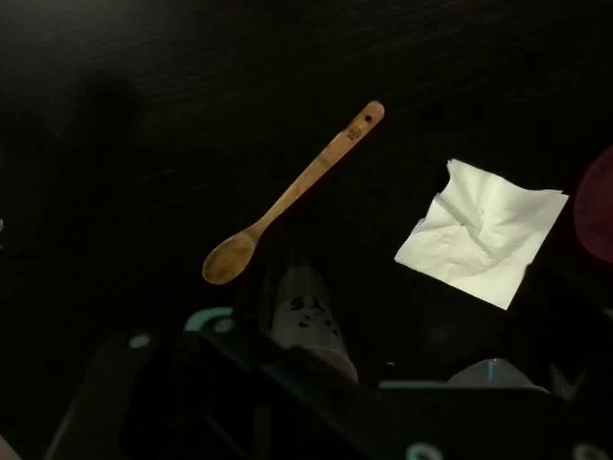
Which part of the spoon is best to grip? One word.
Handle
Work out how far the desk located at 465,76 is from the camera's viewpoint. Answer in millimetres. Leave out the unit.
501
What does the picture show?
A dimly lit dark tabletop holds a wooden spoon, a crumpled white napkin, a pale cup-like object with dark markings and part of a reddish-pink object, with dark gripper parts along the bottom.
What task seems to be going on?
Possibly tabletop object manipulation
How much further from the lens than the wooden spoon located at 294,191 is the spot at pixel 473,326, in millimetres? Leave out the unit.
110
